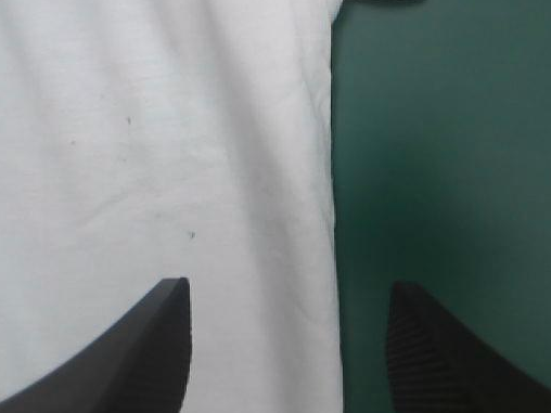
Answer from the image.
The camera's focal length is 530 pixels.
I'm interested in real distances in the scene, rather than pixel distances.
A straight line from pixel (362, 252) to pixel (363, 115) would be 5.2 cm long.
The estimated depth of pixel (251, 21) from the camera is 19.3 cm.
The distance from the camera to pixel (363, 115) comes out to 20.2 cm.
